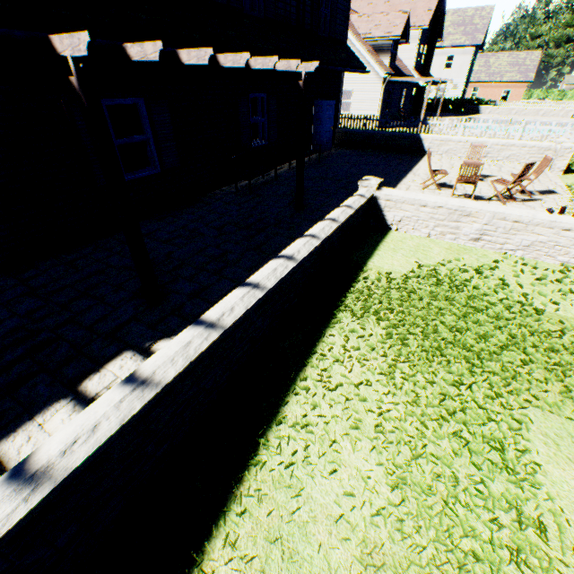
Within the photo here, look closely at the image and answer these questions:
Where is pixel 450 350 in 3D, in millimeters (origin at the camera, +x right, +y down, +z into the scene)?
(2167, 837, 3799)

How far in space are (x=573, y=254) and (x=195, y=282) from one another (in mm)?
7063

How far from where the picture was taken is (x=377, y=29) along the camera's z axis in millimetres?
20250

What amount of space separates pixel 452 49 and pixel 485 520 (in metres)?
52.8

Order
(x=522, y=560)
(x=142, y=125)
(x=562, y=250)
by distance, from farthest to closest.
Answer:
1. (x=142, y=125)
2. (x=562, y=250)
3. (x=522, y=560)

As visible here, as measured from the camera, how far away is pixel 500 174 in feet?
36.4

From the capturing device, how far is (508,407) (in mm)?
3193

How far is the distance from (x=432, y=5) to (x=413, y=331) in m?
34.8

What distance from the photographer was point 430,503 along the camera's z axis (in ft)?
8.48

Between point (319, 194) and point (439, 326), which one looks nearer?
point (439, 326)

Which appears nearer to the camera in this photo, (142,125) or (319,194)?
(142,125)

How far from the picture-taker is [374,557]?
2328 mm

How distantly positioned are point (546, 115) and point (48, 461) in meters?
45.6

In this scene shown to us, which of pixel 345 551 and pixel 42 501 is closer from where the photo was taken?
pixel 42 501

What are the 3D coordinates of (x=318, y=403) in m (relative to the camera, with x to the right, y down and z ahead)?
(0.37, 1.34, 3.32)

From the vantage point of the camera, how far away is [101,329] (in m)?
4.03

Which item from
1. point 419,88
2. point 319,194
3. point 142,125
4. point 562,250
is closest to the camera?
point 562,250

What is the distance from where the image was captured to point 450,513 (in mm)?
2527

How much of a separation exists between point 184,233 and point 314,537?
596cm

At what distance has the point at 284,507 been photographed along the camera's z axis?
2594 millimetres

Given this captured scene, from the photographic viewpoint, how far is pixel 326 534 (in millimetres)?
2441

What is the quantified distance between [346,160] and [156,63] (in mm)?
10870

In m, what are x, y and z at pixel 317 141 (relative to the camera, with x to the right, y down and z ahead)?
(1.52, -7.17, 14.12)
